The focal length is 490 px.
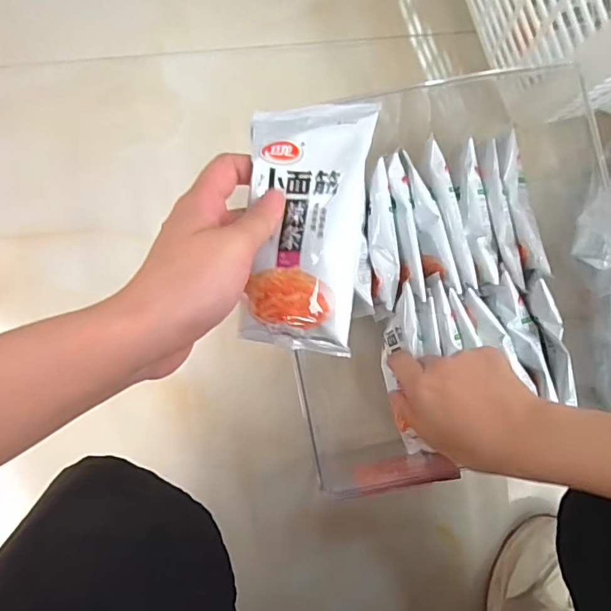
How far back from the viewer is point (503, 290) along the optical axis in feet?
1.377

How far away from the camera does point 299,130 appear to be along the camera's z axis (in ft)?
0.898

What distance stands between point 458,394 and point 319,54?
38.5 centimetres

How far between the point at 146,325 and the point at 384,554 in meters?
0.385

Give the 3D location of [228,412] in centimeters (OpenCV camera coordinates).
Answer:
(-7.7, 10.6, 48.6)

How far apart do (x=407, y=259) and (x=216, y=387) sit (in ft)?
0.736

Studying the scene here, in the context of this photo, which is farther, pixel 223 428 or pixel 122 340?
pixel 223 428

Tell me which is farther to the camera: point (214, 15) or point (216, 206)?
point (214, 15)

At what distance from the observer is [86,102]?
1.621 ft

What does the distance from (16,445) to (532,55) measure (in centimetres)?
46.0

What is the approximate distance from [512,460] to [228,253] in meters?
0.220

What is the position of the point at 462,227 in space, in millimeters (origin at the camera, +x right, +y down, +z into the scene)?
(136, -68, 424)

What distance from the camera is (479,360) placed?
0.341 m

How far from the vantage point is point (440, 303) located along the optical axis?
1.359 feet

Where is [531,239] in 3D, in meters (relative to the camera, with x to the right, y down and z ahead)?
(0.195, -0.057, 0.423)

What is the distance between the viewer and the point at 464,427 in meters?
0.321

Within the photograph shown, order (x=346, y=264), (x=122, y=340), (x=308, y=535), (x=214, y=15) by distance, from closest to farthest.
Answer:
1. (x=122, y=340)
2. (x=346, y=264)
3. (x=308, y=535)
4. (x=214, y=15)

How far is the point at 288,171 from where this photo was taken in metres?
0.272

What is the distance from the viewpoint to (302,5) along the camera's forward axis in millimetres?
515

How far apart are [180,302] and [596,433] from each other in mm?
242

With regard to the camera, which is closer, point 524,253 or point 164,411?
point 524,253

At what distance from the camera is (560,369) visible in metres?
0.411

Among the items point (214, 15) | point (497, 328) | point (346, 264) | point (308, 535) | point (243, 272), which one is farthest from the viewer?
point (214, 15)
